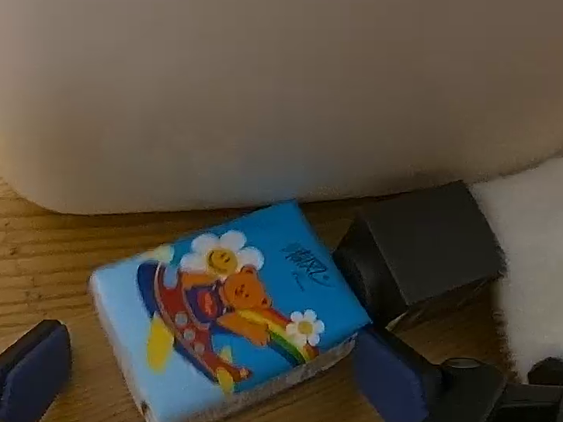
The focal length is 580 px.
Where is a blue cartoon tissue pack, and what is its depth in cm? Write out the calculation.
Location: (213, 322)
Endpoints: (118, 361), (336, 269)
Apparent span = √((336 − 118)² + (361 − 269)²) = 237 px
Actual span ≈ 6.4 cm
Distance = focal length × actual span / apparent span = 580 × 6.4 / 237 = 15.7 cm
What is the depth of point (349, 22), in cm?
10.7
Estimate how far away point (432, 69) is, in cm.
12.3
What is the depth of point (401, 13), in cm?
10.5
